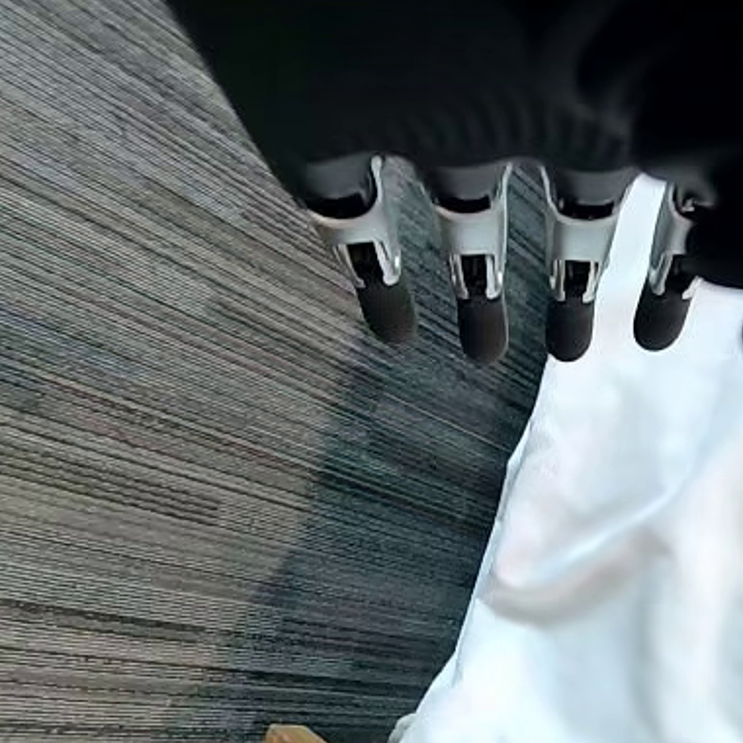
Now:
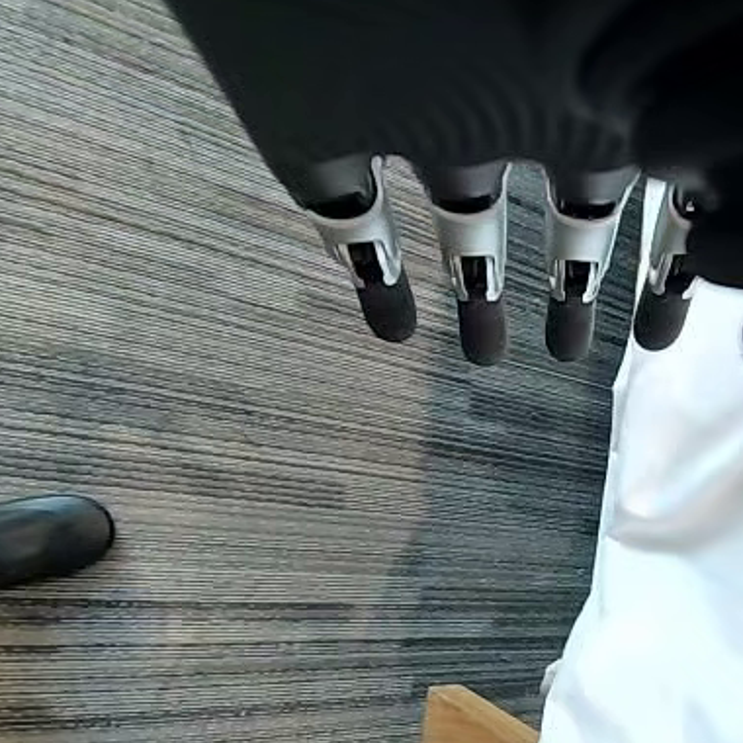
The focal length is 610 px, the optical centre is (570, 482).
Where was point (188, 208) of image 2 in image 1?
[108, 192]
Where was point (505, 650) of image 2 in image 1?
[359, 694]
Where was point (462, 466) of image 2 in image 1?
[349, 501]
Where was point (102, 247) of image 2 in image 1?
[3, 211]
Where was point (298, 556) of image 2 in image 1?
[152, 567]
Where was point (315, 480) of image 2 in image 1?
[189, 491]
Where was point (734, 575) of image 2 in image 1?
[583, 656]
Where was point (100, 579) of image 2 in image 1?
out of view
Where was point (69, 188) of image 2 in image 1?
out of view
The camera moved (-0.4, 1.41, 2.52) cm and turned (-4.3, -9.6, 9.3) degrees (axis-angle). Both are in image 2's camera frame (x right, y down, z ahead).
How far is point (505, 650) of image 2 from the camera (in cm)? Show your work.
In image 1: (359, 694)
Lens distortion: small
Without the rotation = (359, 694) rotated by (4.3, 9.6, -9.3) degrees = (502, 658)
Parallax in y = 658 − 650 = 8 px, too small to triangulate
Depth ≈ 69.3 cm
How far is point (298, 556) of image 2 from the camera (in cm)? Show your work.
In image 1: (152, 567)
Lens distortion: small
Without the rotation = (152, 567) rotated by (4.3, 9.6, -9.3) degrees = (304, 567)
Parallax in y = 567 − 556 = 11 px
Pixels from centre = 567 − 482 = 85 px
Depth = (focal length × move down − pixels from centre × move ahead) / parallax = (610 × 1.41 − 85 × 2.52) / 11 = (860.1 − 214.2) / 11 = 645.9 / 11 = 58.7 cm
